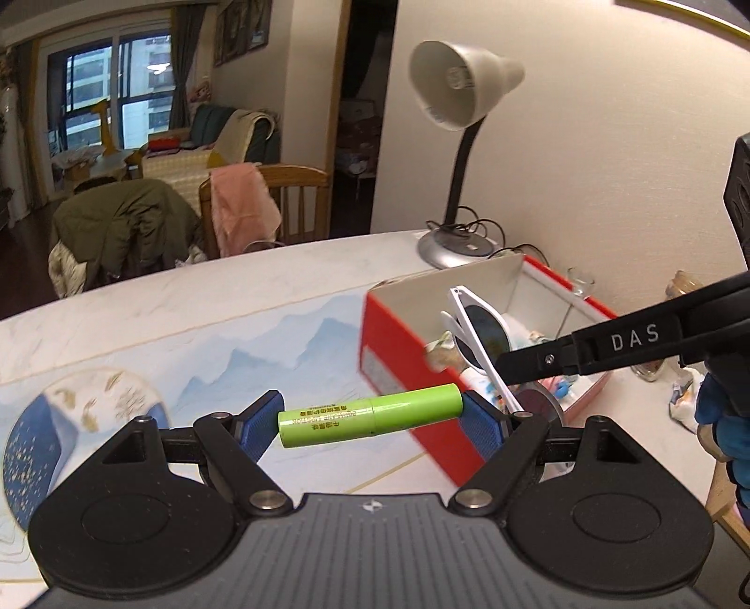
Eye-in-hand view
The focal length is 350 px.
> If I tell someone to run a cable straight from the camera to one object, which needs less cable, the lime-green lipstick tube seen at (368, 417) or the green jacket seen at (129, 229)?
the lime-green lipstick tube
> If the green jacket seen at (129, 229) had to be moved to sit on the centre marker, should it go right or left?
right
> If the image were flipped vertically, which would be further left, the green jacket seen at (129, 229) or the gooseneck desk lamp seen at (459, 83)?
the green jacket
> To get the pink cloth seen at (246, 214) out of the picture by the longest sideways route, do I slide it left or right?
right
> A snug case is made for the pink cloth seen at (246, 214) and another for the lime-green lipstick tube seen at (368, 417). Which case should the gripper reach for to store the pink cloth seen at (246, 214), the bigger box or the smaller box?
the bigger box
